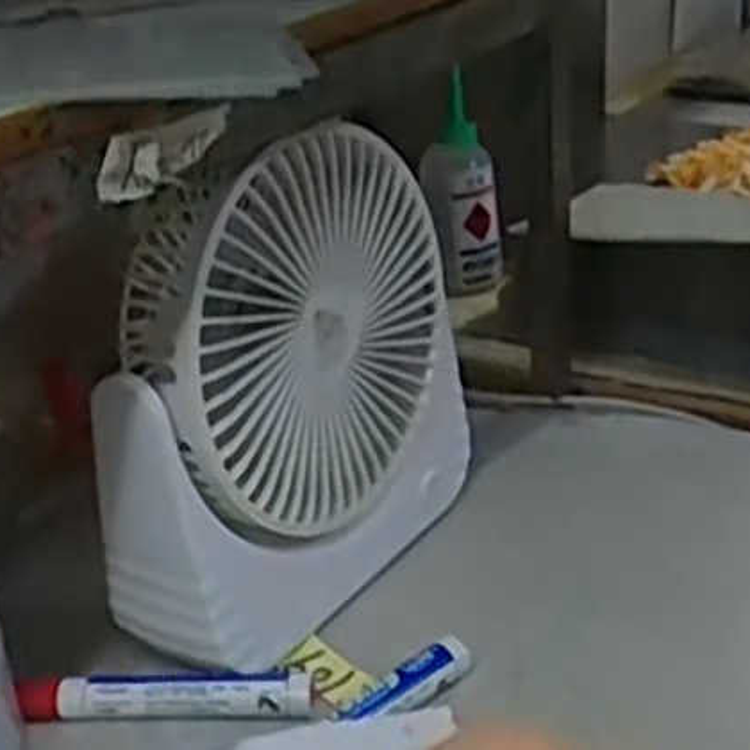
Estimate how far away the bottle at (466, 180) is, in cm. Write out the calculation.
Opposite edges: (450, 75), (500, 280)
Real size across the line of sight ≈ 14.0 cm
Apparent size = √((500 − 450)² + (280 − 75)²) = 211 px
Focal length ≈ 1300 px
Distance from the camera = focal length × real size ÷ apparent size = 1300 × 14.0 ÷ 211 = 86.3 cm
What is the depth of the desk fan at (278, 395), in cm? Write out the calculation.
Opposite edges: (278, 139), (278, 662)
Real size across the line of sight ≈ 21.7 cm
Apparent size = 662 − 139 = 523 px
Distance from the camera = focal length × real size ÷ apparent size = 1300 × 21.7 ÷ 523 = 53.9 cm
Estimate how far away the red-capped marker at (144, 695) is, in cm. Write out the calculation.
Opposite edges: (17, 699), (314, 693)
Real size across the line of sight ≈ 11.4 cm
Apparent size = √((314 − 17)² + (699 − 693)²) = 297 px
Distance from the camera = focal length × real size ÷ apparent size = 1300 × 11.4 ÷ 297 = 49.9 cm
